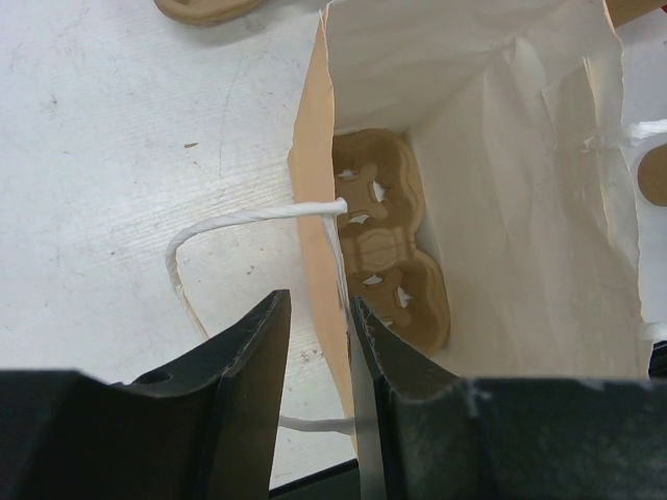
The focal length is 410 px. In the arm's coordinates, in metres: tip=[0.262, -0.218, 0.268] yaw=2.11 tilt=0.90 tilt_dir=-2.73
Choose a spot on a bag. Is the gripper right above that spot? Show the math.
Bag: pixel (498, 91)
Spot straight below the gripper: (288, 273)
Error right in the picture ≈ 0.115 m
Error up in the picture ≈ 0.114 m
Picture right, in the arm's axes = (cos(yaw), sin(yaw)) = (cos(2.11), sin(2.11)) = (-0.513, 0.858)
Picture up, in the arm's axes = (-sin(yaw), cos(yaw)) = (-0.858, -0.513)
Move = error right × picture right + error up × picture up = 0.115 × (-0.513, 0.858) + 0.114 × (-0.858, -0.513) = (-0.157, 0.040) m
Target = tip + move = (0.262, -0.218) + (-0.157, 0.040) = (0.105, -0.178) m
Distance to move = √((-0.157)² + 0.040²) = 0.162 m
Lined up (within 0.02 m)? 0.162 ≥ 0.02, so no
